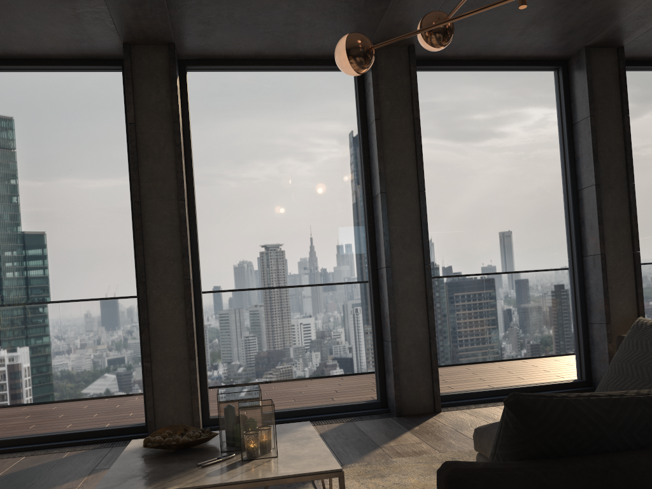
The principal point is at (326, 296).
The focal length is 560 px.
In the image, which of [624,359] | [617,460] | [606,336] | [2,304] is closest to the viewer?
[617,460]

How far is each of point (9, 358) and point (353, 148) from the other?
3224mm

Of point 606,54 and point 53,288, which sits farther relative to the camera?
point 606,54

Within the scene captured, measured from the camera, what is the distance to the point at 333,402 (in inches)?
186

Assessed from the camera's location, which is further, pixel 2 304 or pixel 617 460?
pixel 2 304

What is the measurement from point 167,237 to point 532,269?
316 centimetres

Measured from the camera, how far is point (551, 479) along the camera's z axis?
2.73 feet

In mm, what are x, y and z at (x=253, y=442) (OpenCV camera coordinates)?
(-303, 610, 2335)

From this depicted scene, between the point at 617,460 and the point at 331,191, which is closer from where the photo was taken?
the point at 617,460

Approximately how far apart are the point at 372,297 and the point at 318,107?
5.48 feet

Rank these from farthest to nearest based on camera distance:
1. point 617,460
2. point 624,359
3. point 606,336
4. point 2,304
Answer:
point 606,336 > point 2,304 > point 624,359 > point 617,460

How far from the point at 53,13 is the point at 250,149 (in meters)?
1.65

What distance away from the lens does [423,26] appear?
285 cm

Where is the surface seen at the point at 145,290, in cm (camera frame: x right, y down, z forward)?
(-135, -5, 421)

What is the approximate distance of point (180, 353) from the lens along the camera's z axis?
427cm

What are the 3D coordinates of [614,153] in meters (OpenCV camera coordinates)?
(2.52, -1.25, 4.91)

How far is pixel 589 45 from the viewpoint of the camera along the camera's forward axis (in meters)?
4.85

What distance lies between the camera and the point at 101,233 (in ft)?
14.6

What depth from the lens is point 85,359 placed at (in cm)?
441

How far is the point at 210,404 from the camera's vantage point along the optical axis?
456 cm

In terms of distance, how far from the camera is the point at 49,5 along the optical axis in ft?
12.0

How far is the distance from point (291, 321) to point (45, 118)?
8.25 feet

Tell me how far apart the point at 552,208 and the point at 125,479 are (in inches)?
171
